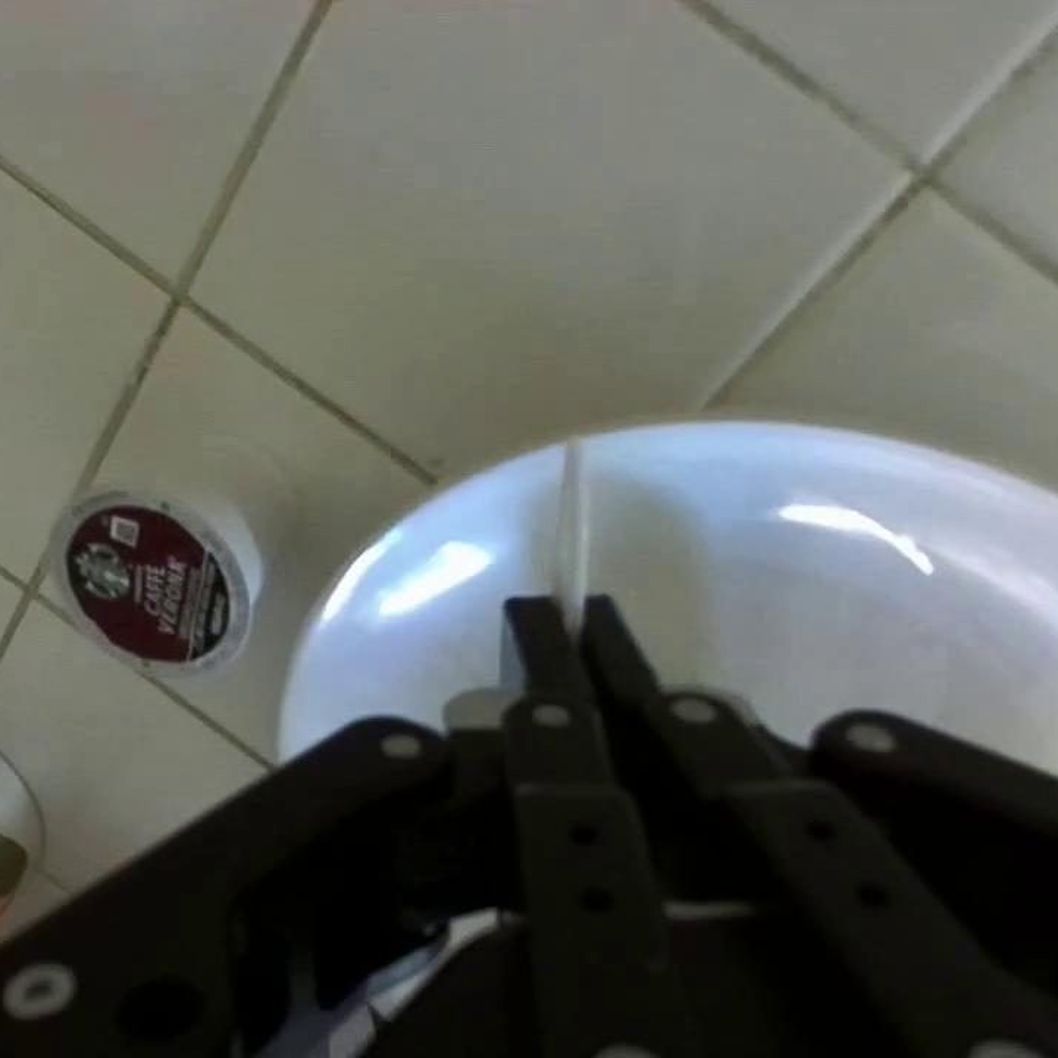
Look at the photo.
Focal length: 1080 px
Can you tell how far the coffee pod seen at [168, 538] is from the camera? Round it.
Approximately 24 centimetres.
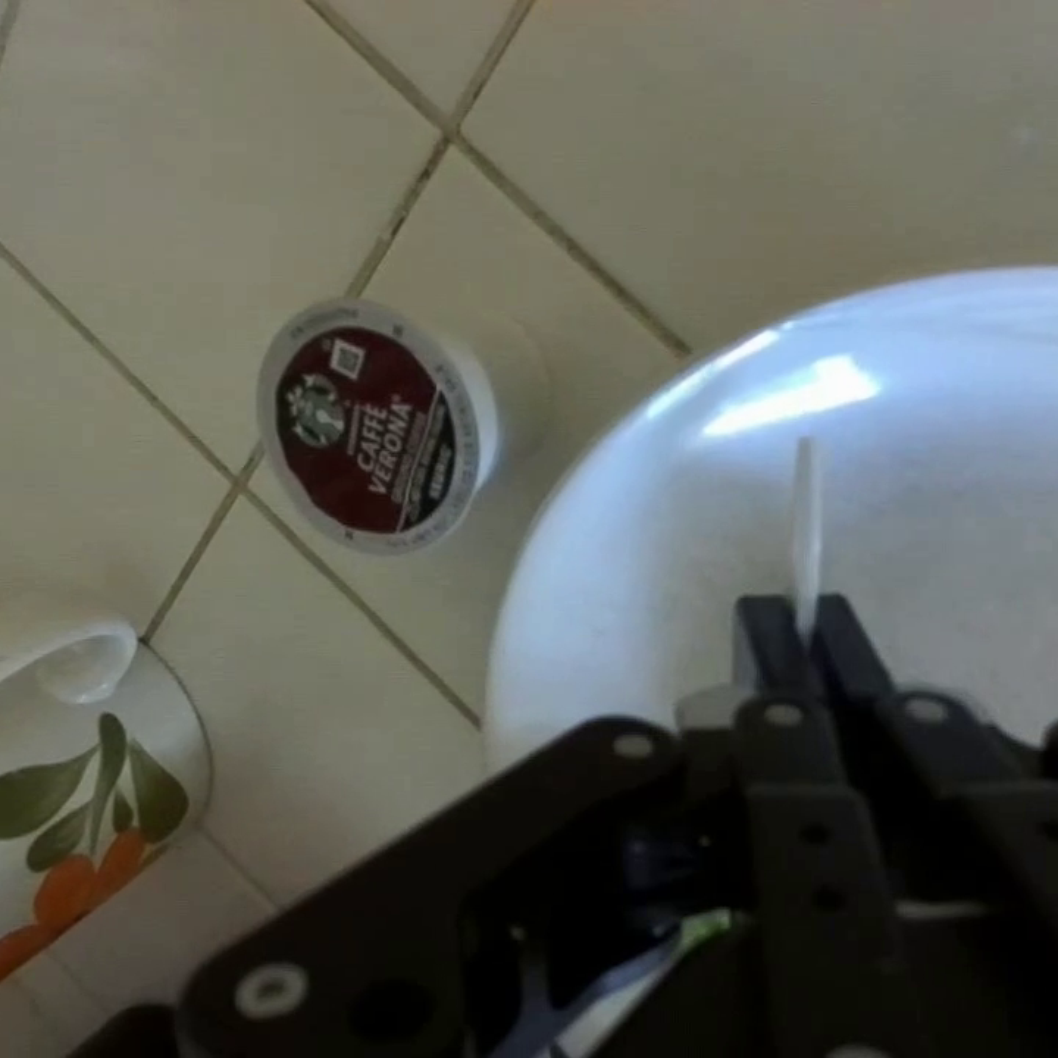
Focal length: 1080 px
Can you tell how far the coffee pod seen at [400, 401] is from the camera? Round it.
Approximately 20 centimetres.
